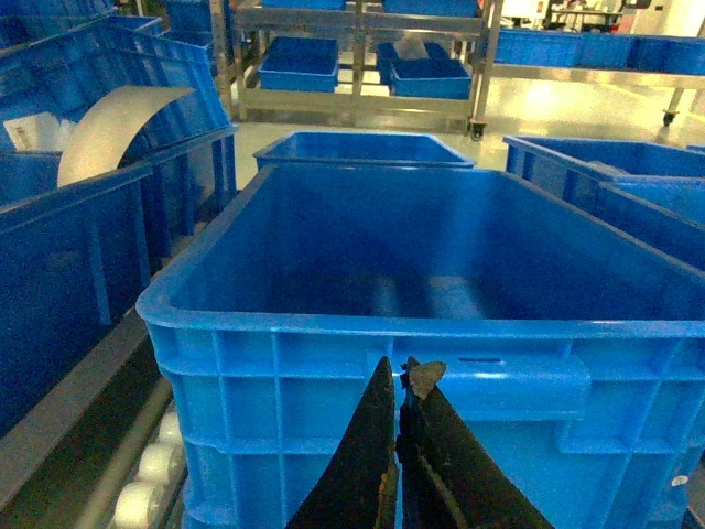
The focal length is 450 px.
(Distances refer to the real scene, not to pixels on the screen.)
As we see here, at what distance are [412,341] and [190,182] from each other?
0.63 m

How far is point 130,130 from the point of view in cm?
51.1

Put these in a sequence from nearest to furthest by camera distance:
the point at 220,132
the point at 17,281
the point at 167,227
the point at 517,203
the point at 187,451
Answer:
the point at 187,451 < the point at 17,281 < the point at 517,203 < the point at 167,227 < the point at 220,132

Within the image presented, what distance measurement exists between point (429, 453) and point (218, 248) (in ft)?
0.85

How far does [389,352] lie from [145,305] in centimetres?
11.3

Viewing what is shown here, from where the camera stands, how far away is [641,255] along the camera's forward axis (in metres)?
0.32

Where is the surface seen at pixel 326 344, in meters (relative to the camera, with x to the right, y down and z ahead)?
(-0.017, 0.031, 0.201)

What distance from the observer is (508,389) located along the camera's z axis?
7.93 inches

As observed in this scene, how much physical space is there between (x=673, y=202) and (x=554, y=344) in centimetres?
50.7

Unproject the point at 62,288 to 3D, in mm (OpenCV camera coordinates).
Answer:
(-277, 12, 408)

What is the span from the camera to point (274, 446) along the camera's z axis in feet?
0.73

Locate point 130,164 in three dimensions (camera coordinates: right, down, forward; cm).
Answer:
(-27.5, -13.1, 52.3)

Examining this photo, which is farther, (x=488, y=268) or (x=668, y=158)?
(x=668, y=158)

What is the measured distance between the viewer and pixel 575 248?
404 mm

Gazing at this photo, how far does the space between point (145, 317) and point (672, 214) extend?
471 mm

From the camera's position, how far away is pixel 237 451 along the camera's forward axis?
22.1cm

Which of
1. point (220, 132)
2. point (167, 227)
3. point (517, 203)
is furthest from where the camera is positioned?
point (220, 132)

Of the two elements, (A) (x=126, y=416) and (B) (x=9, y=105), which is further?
(B) (x=9, y=105)

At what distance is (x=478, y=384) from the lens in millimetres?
200

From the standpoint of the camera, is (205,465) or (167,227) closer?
(205,465)

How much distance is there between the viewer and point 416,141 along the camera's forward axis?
3.227 ft

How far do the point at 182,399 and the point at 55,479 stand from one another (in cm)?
17.1

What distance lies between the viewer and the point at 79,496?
12.56 inches
